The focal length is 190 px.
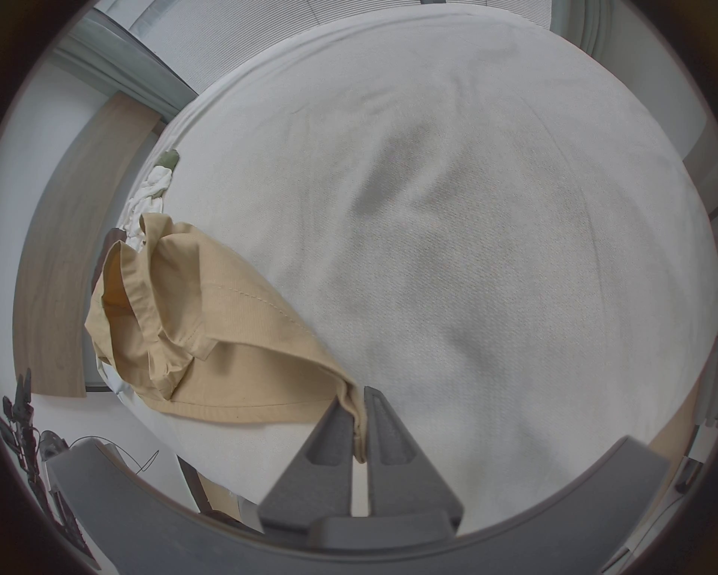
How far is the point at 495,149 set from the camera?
104mm

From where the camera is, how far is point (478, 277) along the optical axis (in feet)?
0.32

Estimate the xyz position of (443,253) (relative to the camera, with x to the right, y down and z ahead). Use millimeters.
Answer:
(50, -20, 106)

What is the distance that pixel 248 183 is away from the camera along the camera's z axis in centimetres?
17.7

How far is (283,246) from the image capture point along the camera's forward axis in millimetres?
143

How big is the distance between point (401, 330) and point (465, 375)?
4.5cm

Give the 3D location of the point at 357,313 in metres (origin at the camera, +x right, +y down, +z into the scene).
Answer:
(0.000, 0.015, 0.114)

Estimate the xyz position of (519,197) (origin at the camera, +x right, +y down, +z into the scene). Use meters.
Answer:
(0.105, -0.059, 0.096)

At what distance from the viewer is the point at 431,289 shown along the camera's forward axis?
105 mm

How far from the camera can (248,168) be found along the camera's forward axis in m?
0.18

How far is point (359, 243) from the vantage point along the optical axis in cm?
12.2

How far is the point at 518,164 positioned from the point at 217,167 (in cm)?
34.7

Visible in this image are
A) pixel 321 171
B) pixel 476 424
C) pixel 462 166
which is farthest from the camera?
pixel 321 171

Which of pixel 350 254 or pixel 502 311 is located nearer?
pixel 502 311

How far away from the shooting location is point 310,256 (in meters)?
0.13

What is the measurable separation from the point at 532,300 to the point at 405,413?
98 mm

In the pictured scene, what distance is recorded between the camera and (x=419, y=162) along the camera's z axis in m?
0.12

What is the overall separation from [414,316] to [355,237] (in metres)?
0.06

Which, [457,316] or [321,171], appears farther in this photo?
[321,171]

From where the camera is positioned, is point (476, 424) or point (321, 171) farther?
point (321, 171)

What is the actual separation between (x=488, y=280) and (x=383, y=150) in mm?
121

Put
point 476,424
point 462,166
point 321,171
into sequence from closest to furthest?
point 476,424, point 462,166, point 321,171

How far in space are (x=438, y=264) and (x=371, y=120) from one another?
0.486 ft
